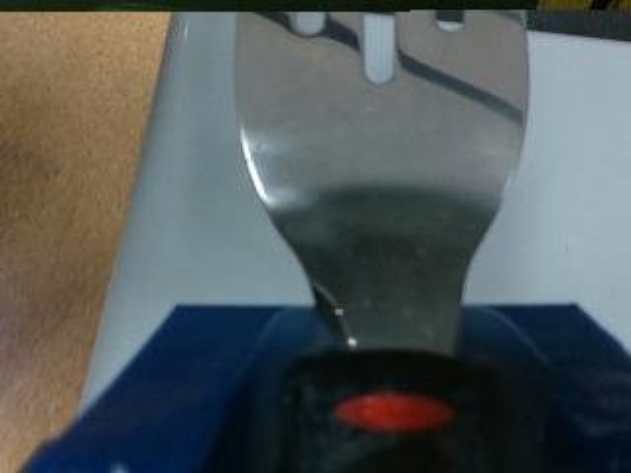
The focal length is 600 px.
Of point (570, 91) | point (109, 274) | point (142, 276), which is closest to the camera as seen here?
point (142, 276)

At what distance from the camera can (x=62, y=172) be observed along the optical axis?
1.481ft

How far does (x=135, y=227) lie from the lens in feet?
0.589

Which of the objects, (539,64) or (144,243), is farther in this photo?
(539,64)

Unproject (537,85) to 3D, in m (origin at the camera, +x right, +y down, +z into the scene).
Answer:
(0.070, -0.050, 0.201)

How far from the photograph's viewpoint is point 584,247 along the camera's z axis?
0.591 ft

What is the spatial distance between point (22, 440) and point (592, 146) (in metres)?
0.369

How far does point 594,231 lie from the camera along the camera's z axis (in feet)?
0.598

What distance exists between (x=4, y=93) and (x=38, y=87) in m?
0.025

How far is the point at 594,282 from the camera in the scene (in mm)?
176

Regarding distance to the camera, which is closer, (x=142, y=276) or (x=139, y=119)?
(x=142, y=276)

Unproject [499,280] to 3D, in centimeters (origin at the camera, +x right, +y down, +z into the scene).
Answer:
(5.0, 1.3, 17.5)

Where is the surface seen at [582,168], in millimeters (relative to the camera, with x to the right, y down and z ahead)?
(81, -21, 190)

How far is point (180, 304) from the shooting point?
170 mm

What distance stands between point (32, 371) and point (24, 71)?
0.239 metres

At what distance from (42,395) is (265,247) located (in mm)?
290

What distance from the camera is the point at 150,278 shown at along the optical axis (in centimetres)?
17.3

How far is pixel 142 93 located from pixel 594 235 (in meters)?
0.389

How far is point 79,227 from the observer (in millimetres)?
436

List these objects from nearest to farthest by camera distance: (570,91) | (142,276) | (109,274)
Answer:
(142,276) → (570,91) → (109,274)

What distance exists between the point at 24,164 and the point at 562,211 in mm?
402

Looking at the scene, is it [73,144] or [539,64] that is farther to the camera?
[73,144]

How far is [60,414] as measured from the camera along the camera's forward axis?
389 mm
